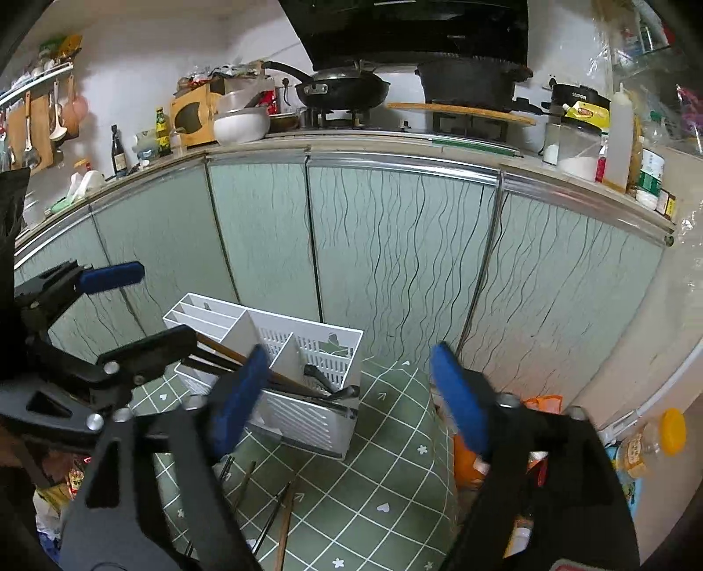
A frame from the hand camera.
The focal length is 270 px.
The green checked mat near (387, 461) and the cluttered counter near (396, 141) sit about 0.579 metres from each other.
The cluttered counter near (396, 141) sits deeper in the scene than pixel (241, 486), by 0.242 metres.
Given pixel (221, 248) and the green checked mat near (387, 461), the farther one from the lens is pixel (221, 248).
